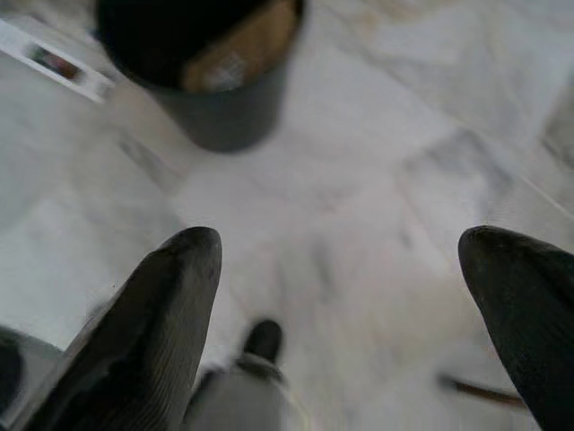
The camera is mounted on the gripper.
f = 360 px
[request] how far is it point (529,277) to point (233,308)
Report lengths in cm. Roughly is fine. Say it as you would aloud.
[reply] sixty-five centimetres
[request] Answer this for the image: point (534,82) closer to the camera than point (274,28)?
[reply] no
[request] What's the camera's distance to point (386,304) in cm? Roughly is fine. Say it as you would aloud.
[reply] sixty-nine centimetres
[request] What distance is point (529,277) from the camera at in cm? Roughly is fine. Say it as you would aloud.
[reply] seven centimetres
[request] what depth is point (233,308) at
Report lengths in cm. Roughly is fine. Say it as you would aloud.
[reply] sixty-eight centimetres
